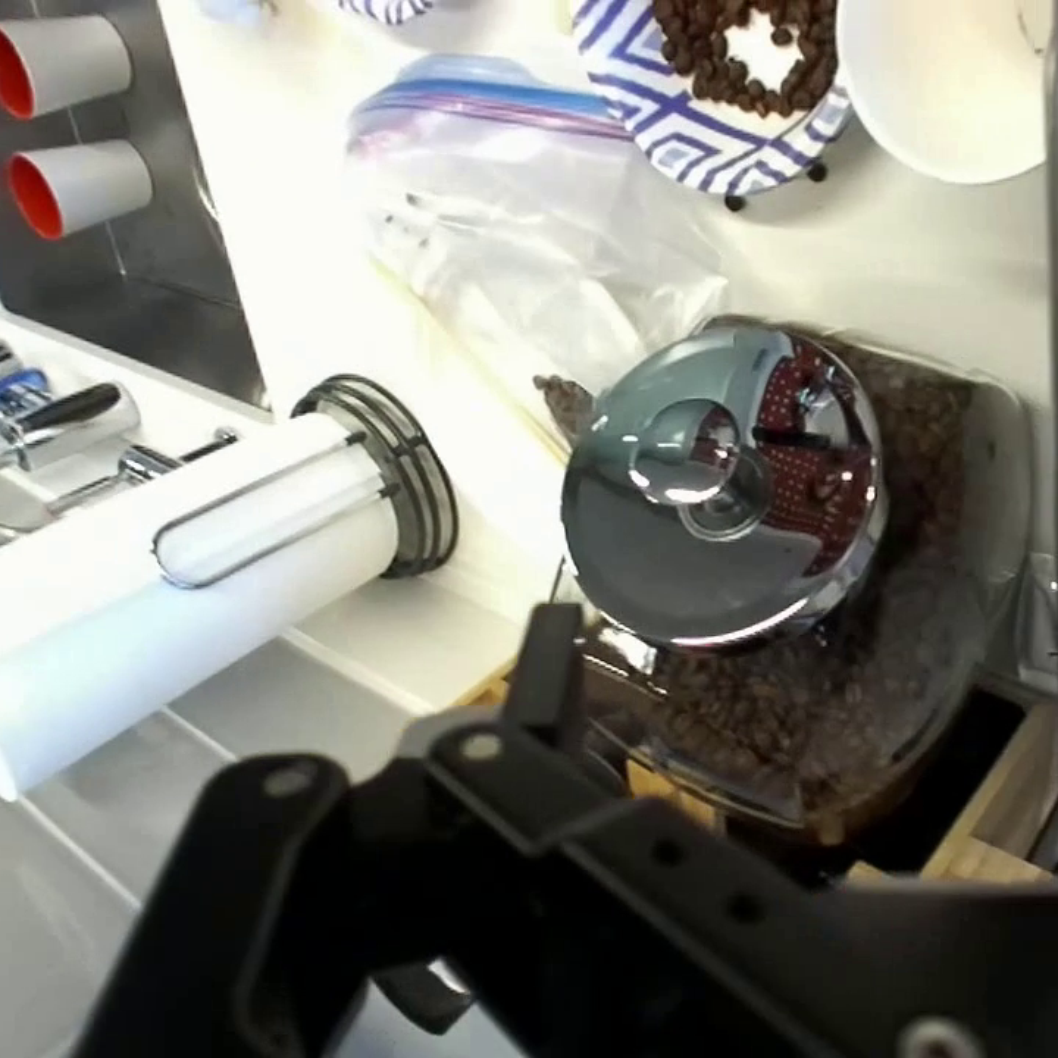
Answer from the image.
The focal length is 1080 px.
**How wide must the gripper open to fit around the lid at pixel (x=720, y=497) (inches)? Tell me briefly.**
Somewhere near 4.8 inches.

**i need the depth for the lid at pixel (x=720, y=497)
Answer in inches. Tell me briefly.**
Maybe 15.5 inches.

